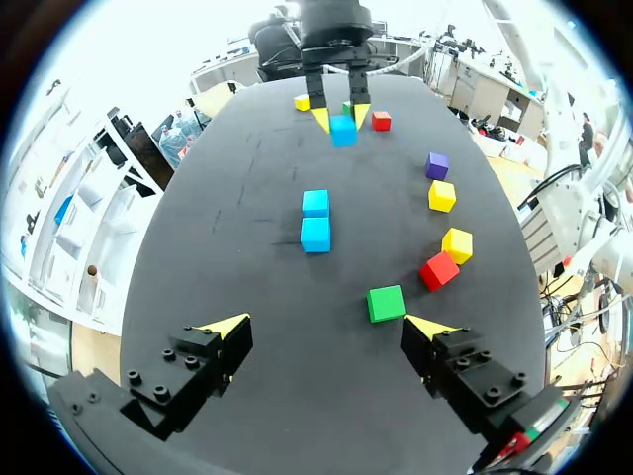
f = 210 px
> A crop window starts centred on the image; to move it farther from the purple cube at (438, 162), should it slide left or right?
Left
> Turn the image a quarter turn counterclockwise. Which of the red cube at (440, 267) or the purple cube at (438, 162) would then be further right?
The red cube
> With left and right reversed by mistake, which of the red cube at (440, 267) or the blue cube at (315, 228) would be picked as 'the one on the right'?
The blue cube
